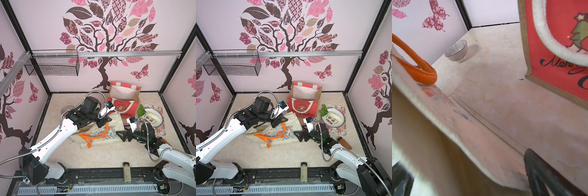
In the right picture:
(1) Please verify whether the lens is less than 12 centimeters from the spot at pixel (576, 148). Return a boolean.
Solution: False
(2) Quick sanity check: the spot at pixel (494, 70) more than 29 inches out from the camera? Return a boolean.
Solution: False
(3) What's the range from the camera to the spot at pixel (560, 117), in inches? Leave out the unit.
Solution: 9.4
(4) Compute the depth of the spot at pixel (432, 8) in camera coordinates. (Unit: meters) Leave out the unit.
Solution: 0.573
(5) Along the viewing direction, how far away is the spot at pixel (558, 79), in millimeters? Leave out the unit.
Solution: 261
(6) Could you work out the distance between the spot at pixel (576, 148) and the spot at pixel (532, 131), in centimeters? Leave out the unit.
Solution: 6.4
